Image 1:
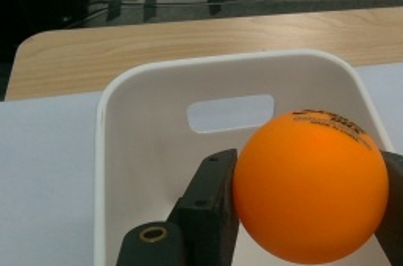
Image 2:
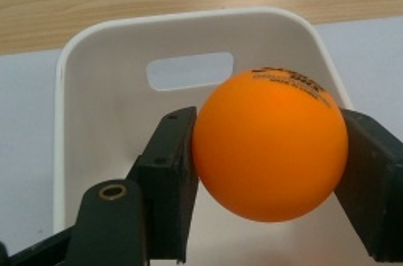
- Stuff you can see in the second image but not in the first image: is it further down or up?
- down
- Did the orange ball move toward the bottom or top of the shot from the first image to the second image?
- top
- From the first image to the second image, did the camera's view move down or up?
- down
